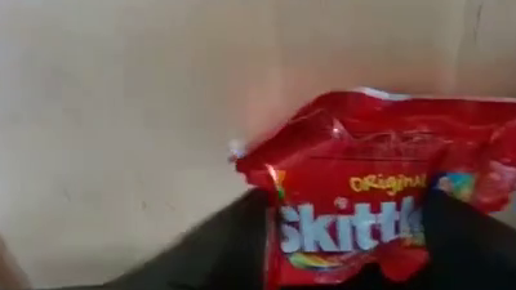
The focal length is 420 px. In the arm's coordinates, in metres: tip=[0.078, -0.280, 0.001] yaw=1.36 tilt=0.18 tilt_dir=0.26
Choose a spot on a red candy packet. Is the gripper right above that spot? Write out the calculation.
Red candy packet: at (348, 164)
Spot straight below the gripper: (350, 210)
Gap right in the picture ≈ -0.002 m
Gap up in the picture ≈ 0.018 m
Picture right, in the arm's axes = (cos(yaw), sin(yaw)) = (cos(1.36), sin(1.36)) = (0.209, 0.978)
Picture up, in the arm's axes = (-sin(yaw), cos(yaw)) = (-0.978, 0.209)
Move = gap right × picture right + gap up × picture up = -0.002 × (0.209, 0.978) + 0.018 × (-0.978, 0.209) = (-0.018, 0.002) m
New position = tip + move = (0.078, -0.280) + (-0.018, 0.002) = (0.060, -0.278) m
Distance to move = √((-0.018)² + 0.002²) = 0.018 m
Lined up (within 0.02 m)? 0.018 < 0.02, so yes
